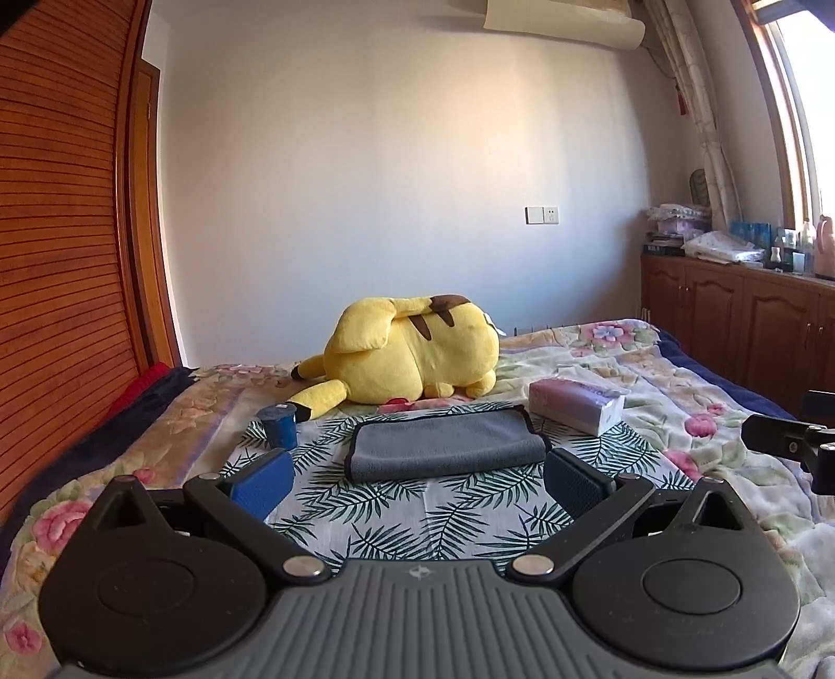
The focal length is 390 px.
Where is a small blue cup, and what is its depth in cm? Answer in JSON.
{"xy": [278, 426], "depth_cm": 59.5}
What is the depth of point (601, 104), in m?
1.566
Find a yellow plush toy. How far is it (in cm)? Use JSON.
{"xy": [412, 350], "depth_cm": 82.9}
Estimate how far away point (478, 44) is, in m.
1.458
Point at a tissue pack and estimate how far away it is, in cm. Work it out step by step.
Location: (576, 405)
Endpoints: (568, 426), (580, 383)
Apparent size = √((580 - 568)² + (426 - 383)²) = 45 px
Physical size ≈ 7.5 cm
Distance = focal length · physical size / apparent size = 390 · 7.5 / 45 = 65.0 cm
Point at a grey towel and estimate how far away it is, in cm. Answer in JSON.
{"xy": [446, 444], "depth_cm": 58.6}
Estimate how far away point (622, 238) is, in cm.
178.6
